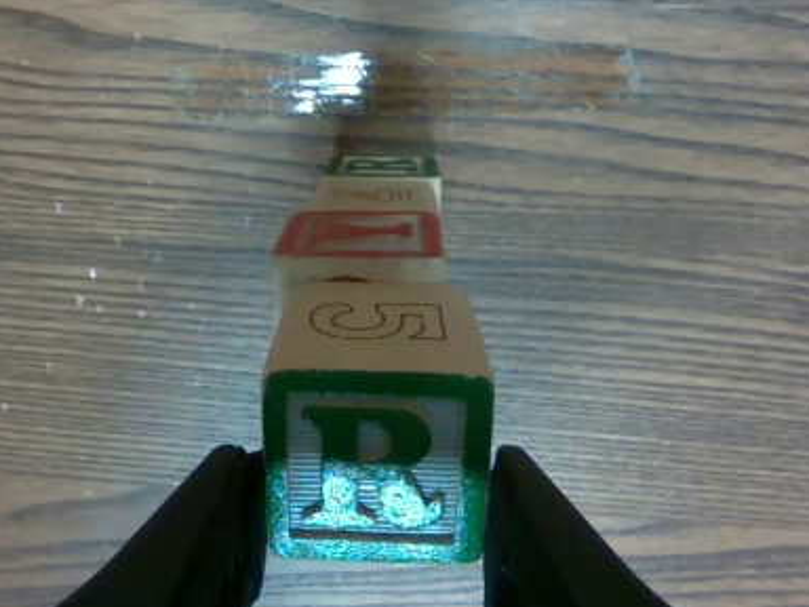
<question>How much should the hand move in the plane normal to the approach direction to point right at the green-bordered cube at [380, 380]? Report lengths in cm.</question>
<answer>right: 0.4, up: 1.8</answer>
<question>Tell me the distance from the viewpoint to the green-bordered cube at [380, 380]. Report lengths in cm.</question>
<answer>8.8</answer>
